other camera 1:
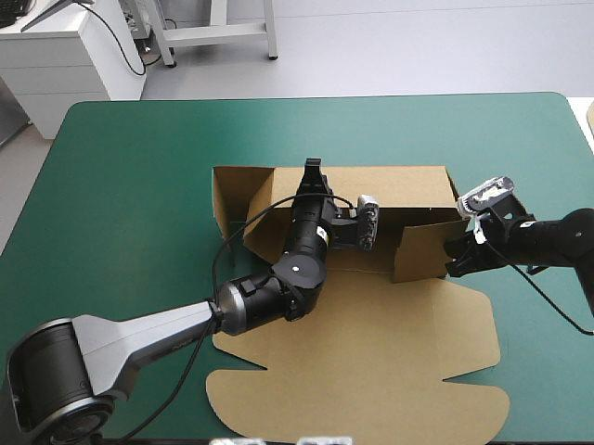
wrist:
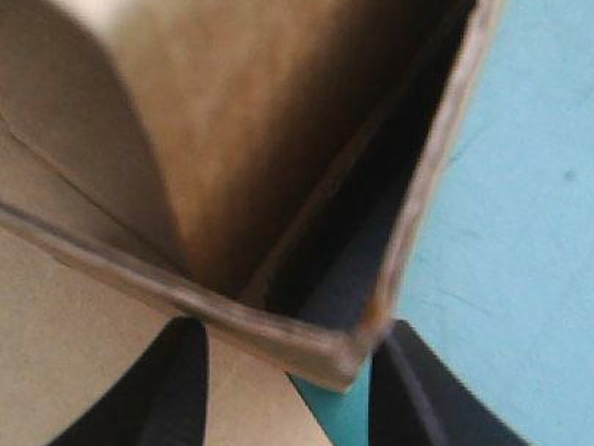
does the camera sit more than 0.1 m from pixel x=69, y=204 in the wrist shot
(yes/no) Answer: Yes
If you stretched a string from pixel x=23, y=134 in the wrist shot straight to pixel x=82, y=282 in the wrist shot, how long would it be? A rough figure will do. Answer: 0.06 m
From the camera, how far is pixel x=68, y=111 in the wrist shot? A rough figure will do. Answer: 0.26 m
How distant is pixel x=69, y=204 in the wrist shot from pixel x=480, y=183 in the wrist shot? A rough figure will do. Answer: 0.14 m
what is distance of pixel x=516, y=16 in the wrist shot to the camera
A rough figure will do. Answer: 0.26 m
